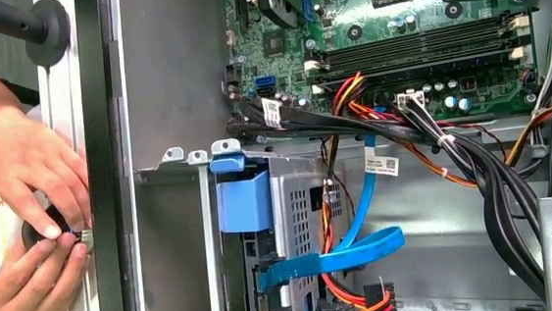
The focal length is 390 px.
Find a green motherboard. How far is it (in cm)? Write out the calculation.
Location: (365, 2)
Opposite edges: (226, 25), (530, 25)
Span in pixels = 530 − 226 = 304 px
True span ≈ 24.5 cm
Depth = focal length × true span / span in pixels = 390 × 24.5 / 304 = 31.4 cm
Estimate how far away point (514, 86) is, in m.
0.27
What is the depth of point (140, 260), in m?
0.21
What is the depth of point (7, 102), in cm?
49.8
